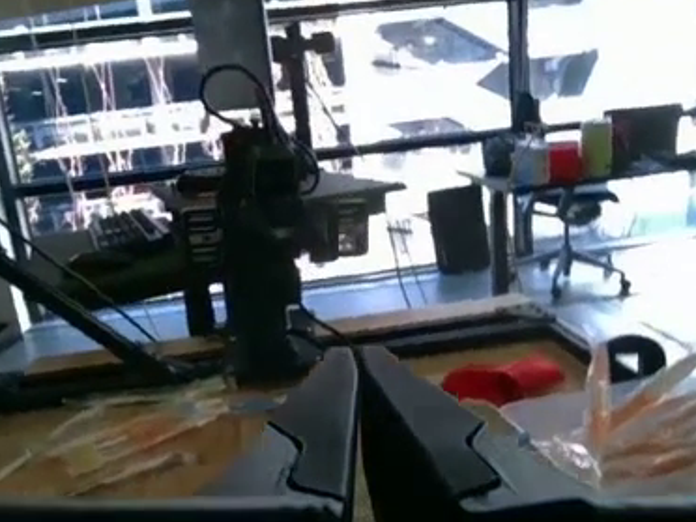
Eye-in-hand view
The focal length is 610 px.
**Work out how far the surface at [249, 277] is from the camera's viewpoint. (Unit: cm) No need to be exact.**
72cm.

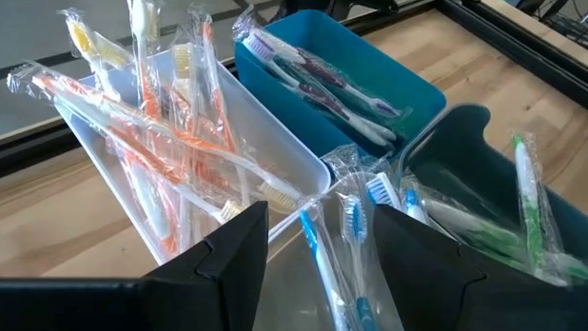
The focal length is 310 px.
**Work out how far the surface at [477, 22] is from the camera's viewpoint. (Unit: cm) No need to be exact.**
52cm.

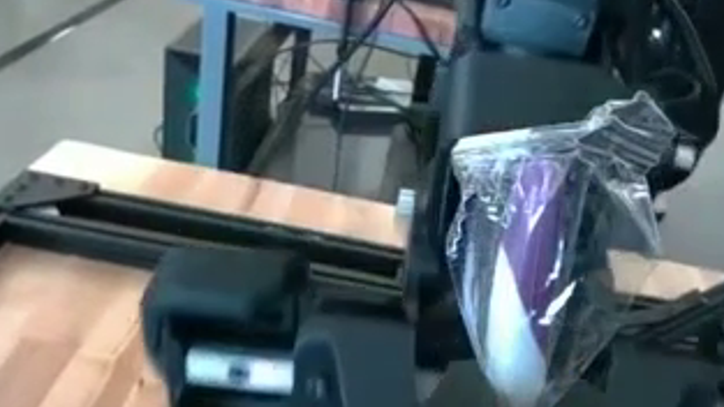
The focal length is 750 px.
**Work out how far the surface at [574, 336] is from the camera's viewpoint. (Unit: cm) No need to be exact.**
9cm.

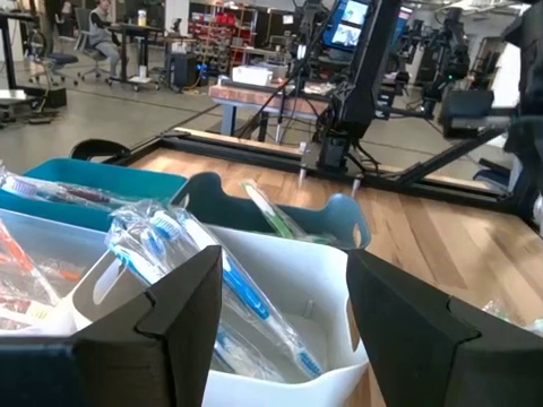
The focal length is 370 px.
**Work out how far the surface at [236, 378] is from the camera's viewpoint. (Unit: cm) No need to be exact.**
22cm.

